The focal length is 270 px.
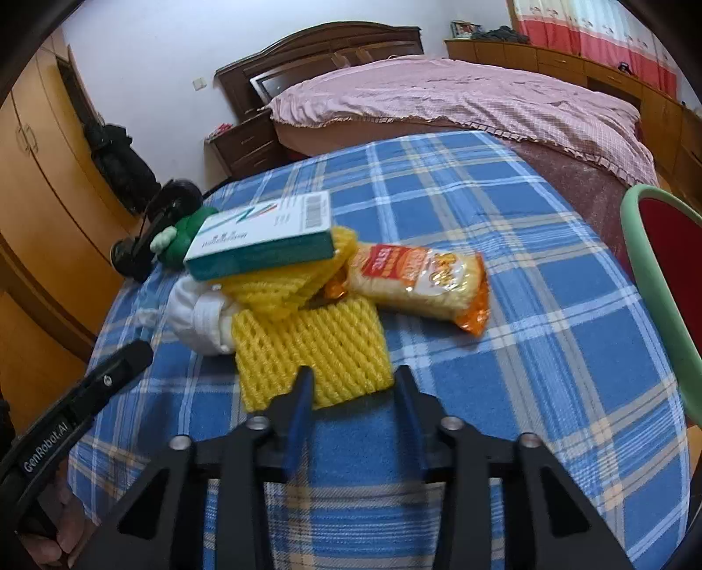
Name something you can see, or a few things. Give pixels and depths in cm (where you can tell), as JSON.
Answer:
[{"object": "wooden wardrobe", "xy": [40, 197]}, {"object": "yellow foam net", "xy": [316, 347]}, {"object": "box", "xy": [263, 239], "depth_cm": 13.3}]

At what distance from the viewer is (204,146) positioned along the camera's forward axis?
1.521 meters

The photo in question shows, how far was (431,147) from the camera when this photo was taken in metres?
0.278

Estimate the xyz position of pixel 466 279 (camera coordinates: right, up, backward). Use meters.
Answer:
(0.058, 0.013, -0.128)

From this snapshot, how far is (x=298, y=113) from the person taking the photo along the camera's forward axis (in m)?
1.184

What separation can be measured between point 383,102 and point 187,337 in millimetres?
1034

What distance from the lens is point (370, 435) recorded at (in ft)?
0.377

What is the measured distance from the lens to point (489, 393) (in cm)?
11.0

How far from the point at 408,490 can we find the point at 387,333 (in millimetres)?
83

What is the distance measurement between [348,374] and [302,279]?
0.055m

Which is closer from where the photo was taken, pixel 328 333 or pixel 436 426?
pixel 436 426

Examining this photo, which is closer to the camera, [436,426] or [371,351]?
[436,426]

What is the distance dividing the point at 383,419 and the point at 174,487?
0.094 metres

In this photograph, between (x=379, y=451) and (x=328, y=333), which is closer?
(x=379, y=451)

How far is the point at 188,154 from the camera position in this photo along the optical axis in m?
1.475

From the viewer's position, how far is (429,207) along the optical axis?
8.04 inches

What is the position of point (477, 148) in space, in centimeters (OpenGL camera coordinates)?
(14.7, 18.3, -25.3)

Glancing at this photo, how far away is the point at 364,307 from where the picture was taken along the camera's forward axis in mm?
144
